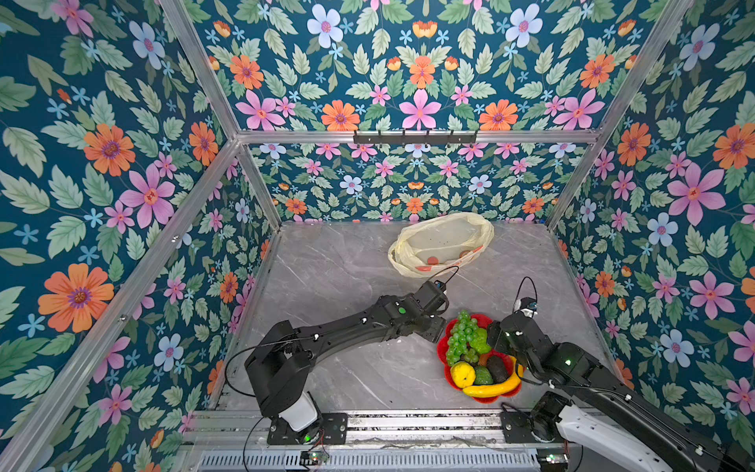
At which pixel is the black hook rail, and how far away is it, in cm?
(403, 139), 94.2 cm
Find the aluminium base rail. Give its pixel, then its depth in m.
(426, 429), 0.766 m
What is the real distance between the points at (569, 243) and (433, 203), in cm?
56.9
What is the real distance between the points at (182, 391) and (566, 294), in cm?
120.4
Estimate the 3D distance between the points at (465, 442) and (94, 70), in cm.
112.4
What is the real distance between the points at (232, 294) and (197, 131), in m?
0.509
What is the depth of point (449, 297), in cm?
100.0
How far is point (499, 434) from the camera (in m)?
0.756
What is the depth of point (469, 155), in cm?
102.9
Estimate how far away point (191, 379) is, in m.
0.782
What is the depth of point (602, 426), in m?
0.584
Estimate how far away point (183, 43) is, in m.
0.734
